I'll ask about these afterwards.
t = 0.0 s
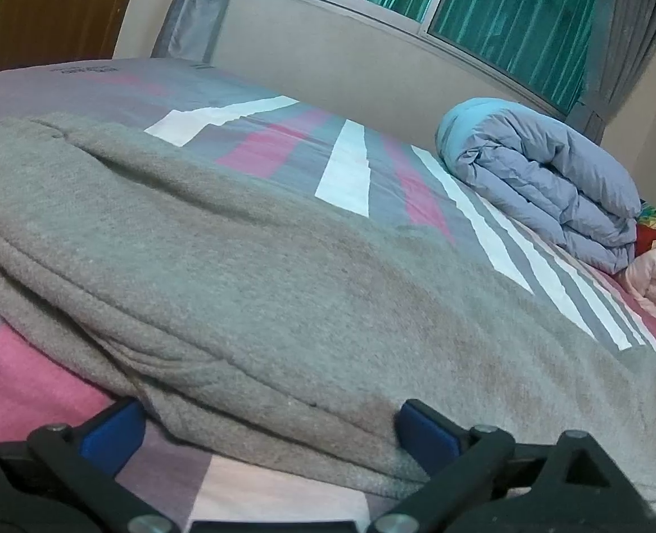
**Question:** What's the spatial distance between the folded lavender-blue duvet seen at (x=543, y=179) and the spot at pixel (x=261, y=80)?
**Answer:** 1064 millimeters.

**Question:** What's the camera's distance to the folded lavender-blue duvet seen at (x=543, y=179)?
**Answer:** 860 millimeters.

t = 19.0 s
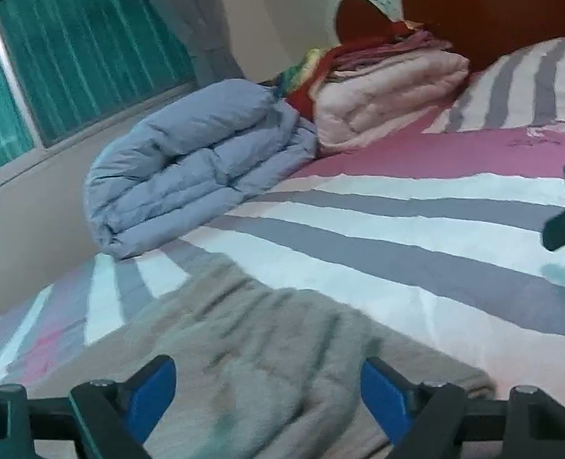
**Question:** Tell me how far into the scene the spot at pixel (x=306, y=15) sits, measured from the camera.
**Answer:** 1628 millimeters.

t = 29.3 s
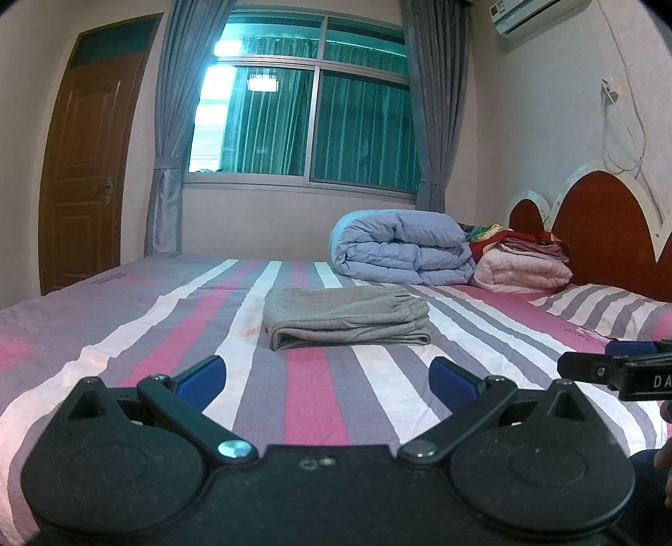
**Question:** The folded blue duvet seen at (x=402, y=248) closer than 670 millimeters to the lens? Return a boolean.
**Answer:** False

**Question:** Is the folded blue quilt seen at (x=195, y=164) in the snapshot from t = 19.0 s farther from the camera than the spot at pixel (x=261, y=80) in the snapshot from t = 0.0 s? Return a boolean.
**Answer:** False

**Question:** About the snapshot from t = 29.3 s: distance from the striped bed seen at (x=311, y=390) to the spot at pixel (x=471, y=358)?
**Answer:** 280 millimeters.

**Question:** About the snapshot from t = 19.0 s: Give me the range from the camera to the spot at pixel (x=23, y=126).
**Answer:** 1477 millimeters.

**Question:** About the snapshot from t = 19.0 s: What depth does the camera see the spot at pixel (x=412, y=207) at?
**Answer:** 441 millimeters.

